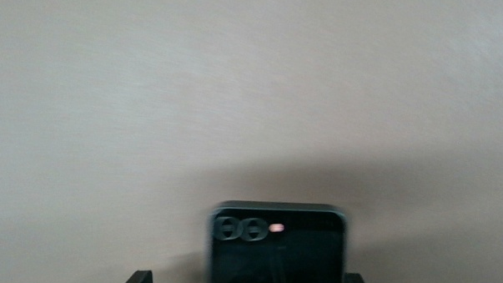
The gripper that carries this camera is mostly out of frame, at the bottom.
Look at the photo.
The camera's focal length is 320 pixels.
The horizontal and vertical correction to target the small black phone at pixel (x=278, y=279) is 1.5 cm right and 0.1 cm up.
